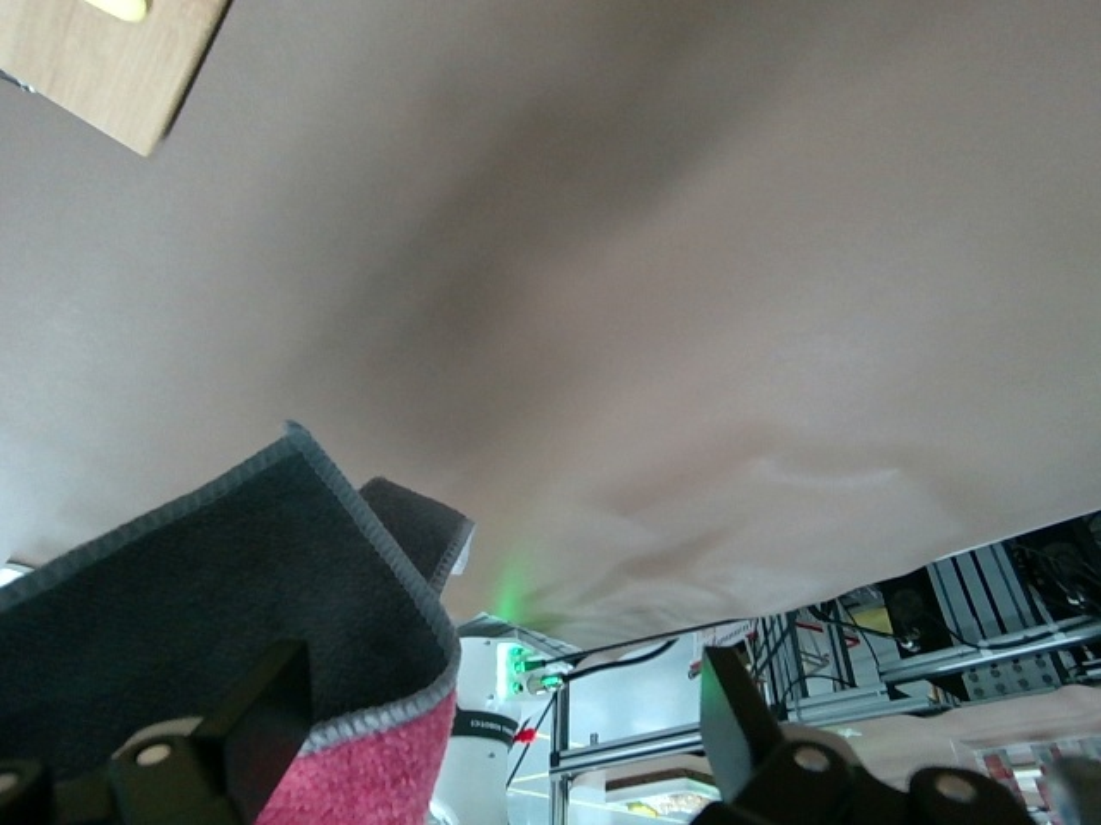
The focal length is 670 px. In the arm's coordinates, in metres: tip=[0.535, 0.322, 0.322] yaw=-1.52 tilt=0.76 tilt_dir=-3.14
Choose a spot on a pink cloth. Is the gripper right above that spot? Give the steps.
Pink cloth: at (372, 781)
Where the gripper would land: (554, 82)
Gap right in the picture ≈ -0.031 m
Gap up in the picture ≈ -0.011 m
Picture right, in the arm's axes = (cos(yaw), sin(yaw)) = (cos(-1.52), sin(-1.52)) = (0.051, -0.999)
Picture up, in the arm's axes = (-sin(yaw), cos(yaw)) = (0.999, 0.051)
Move = gap right × picture right + gap up × picture up = -0.031 × (0.051, -0.999) + (-0.011) × (0.999, 0.051) = (-0.013, 0.030) m
New position = tip + move = (0.535, 0.322) + (-0.013, 0.030) = (0.522, 0.352) m
Distance to move = √((-0.013)² + 0.030²) = 0.033 m
Lined up (within 0.02 m)? 0.033 ≥ 0.02, so no
